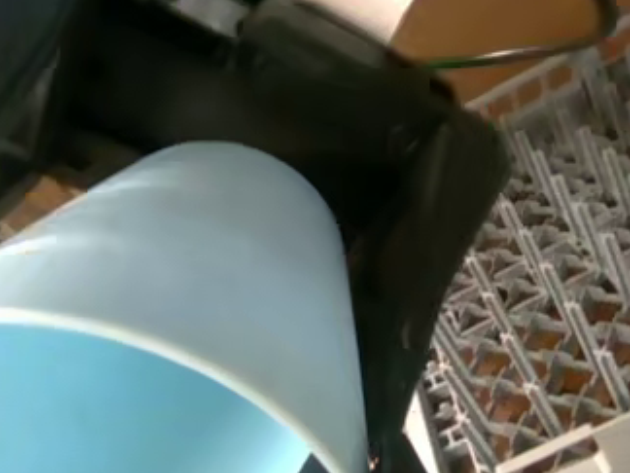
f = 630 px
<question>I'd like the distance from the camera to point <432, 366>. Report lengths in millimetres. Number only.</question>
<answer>599</answer>
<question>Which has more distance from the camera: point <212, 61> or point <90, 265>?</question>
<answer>point <212, 61></answer>
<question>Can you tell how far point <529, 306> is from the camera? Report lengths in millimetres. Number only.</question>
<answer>592</answer>
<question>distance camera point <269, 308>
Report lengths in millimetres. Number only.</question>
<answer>82</answer>
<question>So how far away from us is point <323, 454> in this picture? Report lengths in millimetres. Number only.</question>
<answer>72</answer>
